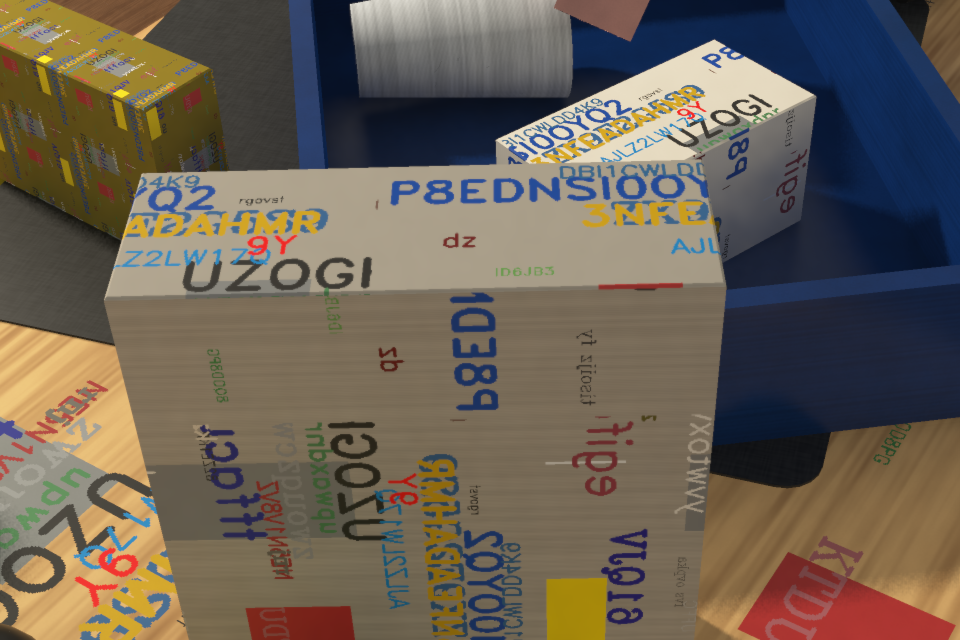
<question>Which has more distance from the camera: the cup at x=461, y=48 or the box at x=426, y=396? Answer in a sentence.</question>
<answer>Of the pair the box at x=426, y=396 and the cup at x=461, y=48, the one farther out is the cup.</answer>
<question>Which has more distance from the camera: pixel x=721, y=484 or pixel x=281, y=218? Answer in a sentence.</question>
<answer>Of the pair pixel x=281, y=218 and pixel x=721, y=484, the one farther out is pixel x=721, y=484.</answer>
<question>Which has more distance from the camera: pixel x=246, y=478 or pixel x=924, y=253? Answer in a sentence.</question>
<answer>Of the pair pixel x=924, y=253 and pixel x=246, y=478, the one farther out is pixel x=924, y=253.</answer>
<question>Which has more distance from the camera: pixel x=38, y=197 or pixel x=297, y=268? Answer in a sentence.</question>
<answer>Of the pair pixel x=297, y=268 and pixel x=38, y=197, the one farther out is pixel x=38, y=197.</answer>
